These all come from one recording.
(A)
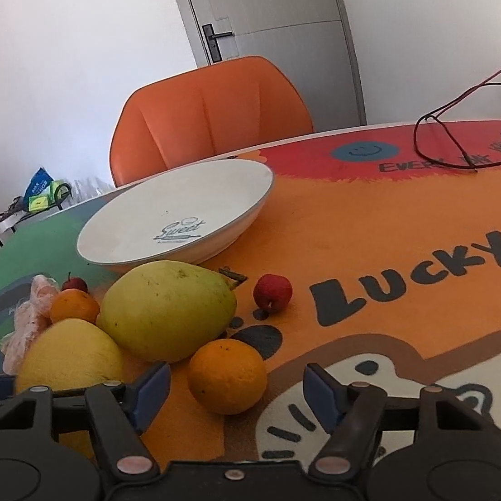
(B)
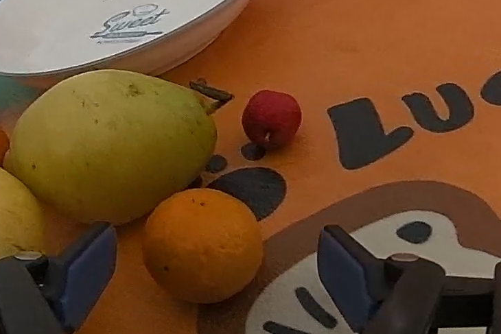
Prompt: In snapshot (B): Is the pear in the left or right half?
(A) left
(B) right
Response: (A) left

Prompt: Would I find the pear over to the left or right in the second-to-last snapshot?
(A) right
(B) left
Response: (B) left

